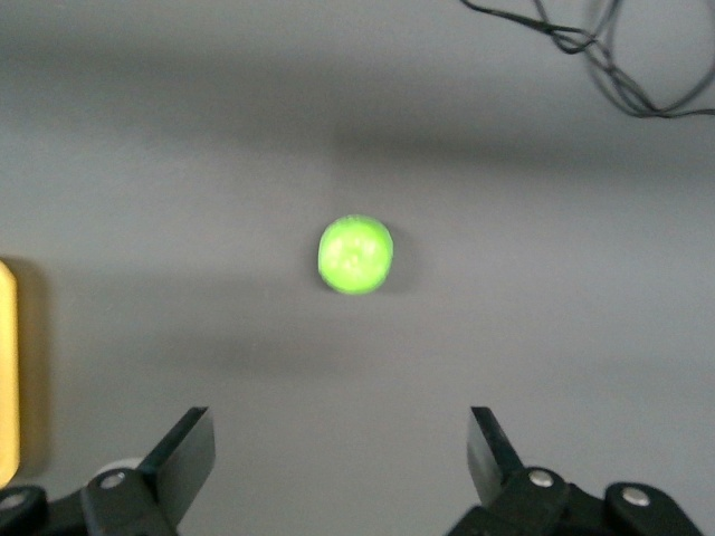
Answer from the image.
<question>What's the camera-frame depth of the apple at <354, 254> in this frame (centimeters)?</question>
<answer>about 38.2 centimeters</answer>
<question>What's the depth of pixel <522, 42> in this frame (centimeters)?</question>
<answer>about 42.1 centimeters</answer>
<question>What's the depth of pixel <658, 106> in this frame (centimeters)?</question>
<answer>about 42.7 centimeters</answer>
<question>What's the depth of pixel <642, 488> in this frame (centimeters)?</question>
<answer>about 9.6 centimeters</answer>
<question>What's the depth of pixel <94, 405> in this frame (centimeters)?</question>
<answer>about 48.6 centimeters</answer>
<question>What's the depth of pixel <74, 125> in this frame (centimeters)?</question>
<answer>about 44.1 centimeters</answer>
